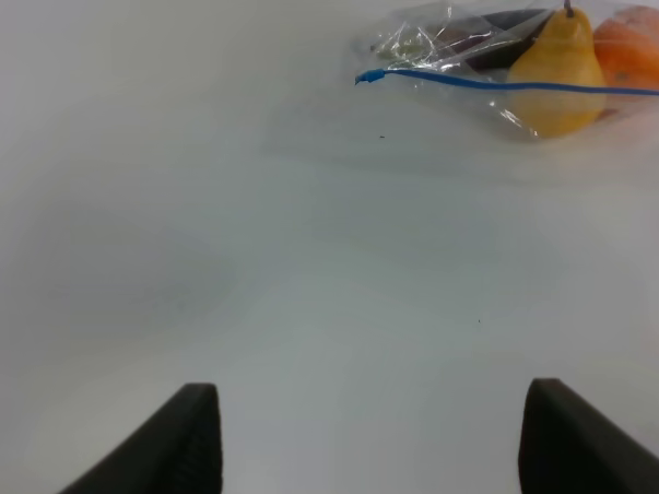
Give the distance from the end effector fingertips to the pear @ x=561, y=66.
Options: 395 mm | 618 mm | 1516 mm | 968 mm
395 mm
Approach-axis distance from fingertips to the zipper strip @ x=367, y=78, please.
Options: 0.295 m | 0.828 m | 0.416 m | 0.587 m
0.416 m
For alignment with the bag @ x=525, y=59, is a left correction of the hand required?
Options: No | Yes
No
